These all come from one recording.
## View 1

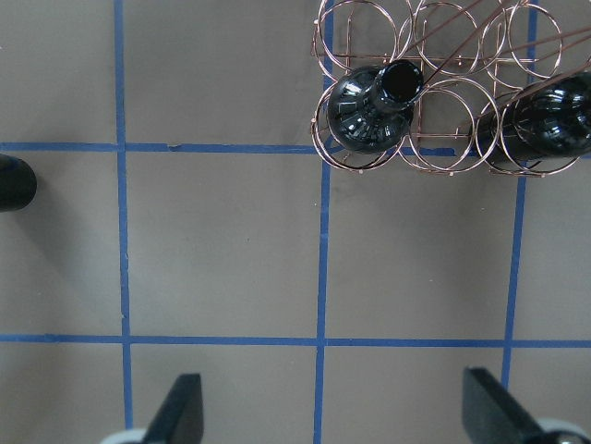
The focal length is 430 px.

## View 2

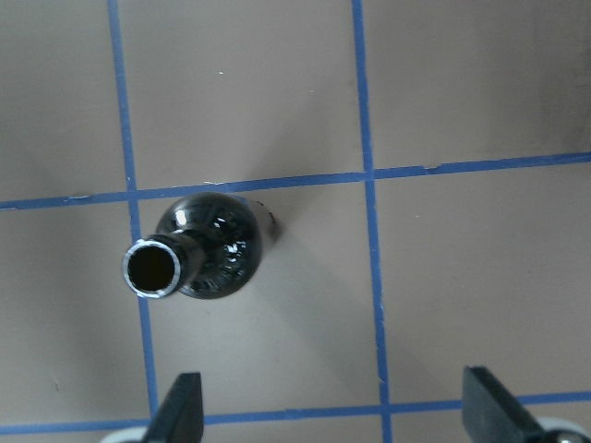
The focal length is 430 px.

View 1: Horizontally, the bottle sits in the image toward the right.
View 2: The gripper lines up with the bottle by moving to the left.
